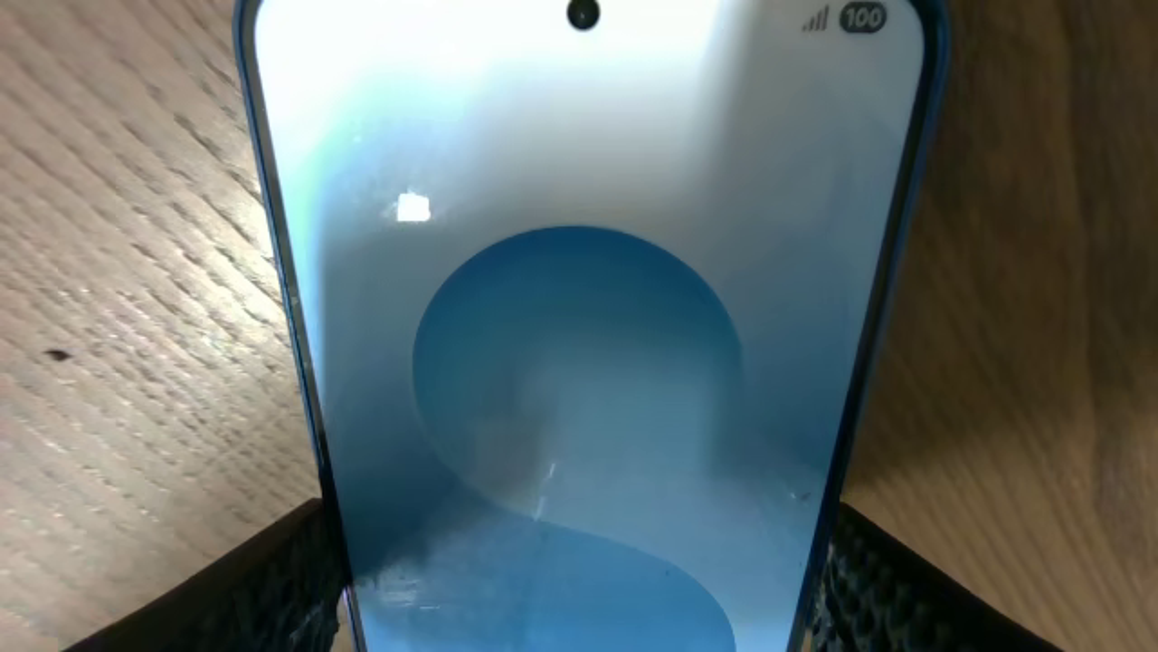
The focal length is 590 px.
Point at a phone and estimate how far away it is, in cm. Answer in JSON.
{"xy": [588, 183], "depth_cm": 7.2}
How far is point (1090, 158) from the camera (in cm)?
7.9
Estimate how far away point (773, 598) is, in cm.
9.2
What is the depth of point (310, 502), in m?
0.088
